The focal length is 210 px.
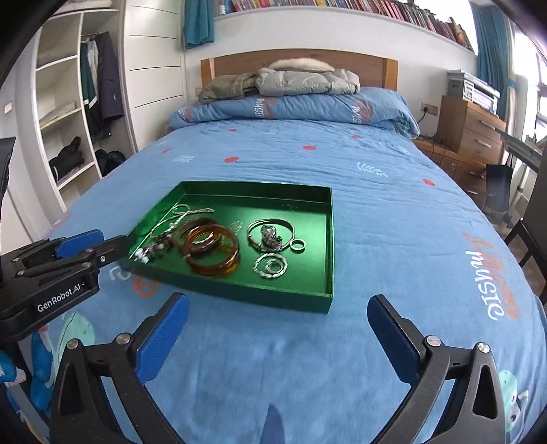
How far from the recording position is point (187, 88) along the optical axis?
147.0 centimetres

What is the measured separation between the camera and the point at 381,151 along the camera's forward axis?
25.91 inches

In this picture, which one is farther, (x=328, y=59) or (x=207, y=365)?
(x=328, y=59)

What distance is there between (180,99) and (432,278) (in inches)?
80.92

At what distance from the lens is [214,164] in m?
0.54

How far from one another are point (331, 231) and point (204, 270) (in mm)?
169

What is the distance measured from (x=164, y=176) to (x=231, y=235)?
1.206 ft

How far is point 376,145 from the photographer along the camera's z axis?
713mm

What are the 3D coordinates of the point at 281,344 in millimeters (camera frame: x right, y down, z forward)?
(3, 107, 183)

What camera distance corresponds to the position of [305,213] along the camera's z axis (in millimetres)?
347

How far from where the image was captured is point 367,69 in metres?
1.09

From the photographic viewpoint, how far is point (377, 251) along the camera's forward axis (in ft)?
0.91

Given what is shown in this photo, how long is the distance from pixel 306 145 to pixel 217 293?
59.0 cm

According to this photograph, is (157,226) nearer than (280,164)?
Yes

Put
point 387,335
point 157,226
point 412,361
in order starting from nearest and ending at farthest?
point 412,361 < point 387,335 < point 157,226

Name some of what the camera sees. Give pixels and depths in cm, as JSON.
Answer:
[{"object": "bed", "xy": [392, 212], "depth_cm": 35.3}]

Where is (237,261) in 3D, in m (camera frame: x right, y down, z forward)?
(-0.054, 0.037, 0.268)

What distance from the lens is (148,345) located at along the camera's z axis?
0.203ft
